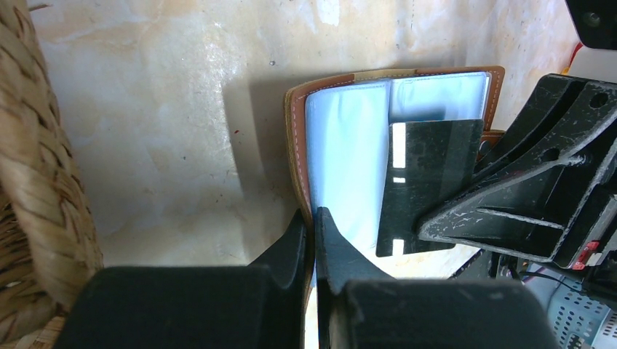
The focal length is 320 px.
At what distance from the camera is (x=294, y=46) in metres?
0.131

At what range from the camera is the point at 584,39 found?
7.35 inches

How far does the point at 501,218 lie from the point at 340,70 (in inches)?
5.09

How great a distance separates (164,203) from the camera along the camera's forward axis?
11.7 cm

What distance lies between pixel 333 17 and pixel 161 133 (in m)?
0.088

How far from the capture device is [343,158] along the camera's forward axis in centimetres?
15.1

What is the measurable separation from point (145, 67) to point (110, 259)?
0.223 feet

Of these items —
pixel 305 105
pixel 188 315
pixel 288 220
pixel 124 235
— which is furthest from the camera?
pixel 288 220

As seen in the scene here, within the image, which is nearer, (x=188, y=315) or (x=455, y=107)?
(x=188, y=315)

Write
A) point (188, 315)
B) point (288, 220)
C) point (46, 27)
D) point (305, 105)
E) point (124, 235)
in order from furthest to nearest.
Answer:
point (288, 220) > point (305, 105) > point (124, 235) > point (46, 27) > point (188, 315)

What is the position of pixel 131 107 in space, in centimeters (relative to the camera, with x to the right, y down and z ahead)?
(-5.9, -2.2, 10.1)

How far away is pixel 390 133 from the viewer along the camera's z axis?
16.0cm

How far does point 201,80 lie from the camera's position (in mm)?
112

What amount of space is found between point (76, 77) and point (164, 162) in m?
0.036

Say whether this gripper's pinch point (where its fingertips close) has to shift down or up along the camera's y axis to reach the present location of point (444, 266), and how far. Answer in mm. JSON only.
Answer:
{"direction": "down", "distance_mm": 67}

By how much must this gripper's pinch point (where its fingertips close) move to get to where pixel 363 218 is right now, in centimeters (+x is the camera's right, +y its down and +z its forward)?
(2.7, 0.5, 2.4)

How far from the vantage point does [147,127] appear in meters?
0.106

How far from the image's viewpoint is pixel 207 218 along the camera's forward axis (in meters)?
0.130

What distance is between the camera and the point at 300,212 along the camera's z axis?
0.137 m

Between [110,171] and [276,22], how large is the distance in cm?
8.1

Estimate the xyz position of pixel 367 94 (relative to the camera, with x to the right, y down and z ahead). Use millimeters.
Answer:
(25, -38, 147)

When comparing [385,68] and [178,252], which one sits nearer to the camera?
[178,252]

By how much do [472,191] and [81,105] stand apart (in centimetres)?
18.4

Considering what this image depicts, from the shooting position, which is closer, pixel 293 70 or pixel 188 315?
pixel 188 315

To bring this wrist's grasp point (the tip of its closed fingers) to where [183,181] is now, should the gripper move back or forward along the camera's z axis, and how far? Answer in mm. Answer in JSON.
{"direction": "back", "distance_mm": 30}

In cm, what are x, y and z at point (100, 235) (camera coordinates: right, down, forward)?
(-7.3, 2.1, 10.6)

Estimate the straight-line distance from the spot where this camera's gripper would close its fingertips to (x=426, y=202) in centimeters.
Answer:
7.4
